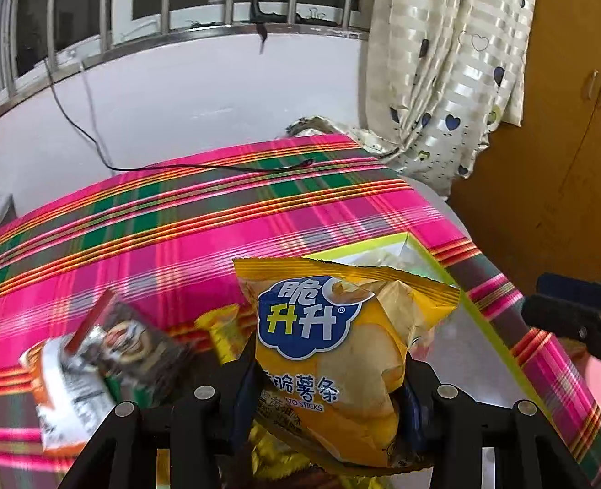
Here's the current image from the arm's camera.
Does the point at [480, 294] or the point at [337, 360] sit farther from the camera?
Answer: The point at [480, 294].
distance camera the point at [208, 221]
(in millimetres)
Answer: 311 mm.
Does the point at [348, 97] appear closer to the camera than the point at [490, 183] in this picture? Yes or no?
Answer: Yes.
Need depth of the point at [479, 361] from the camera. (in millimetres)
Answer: 188 mm.
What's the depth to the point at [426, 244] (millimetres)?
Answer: 300 mm.
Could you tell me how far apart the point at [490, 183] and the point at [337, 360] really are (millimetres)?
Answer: 998 mm.
